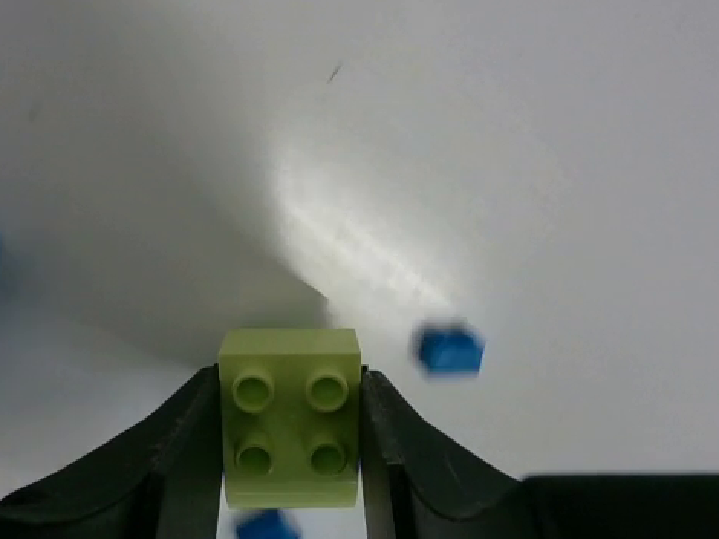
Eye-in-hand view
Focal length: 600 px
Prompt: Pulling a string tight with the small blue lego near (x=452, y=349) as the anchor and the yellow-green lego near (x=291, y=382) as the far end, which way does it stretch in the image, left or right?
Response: left

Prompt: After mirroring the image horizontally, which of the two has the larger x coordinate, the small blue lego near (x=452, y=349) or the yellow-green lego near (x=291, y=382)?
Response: the yellow-green lego

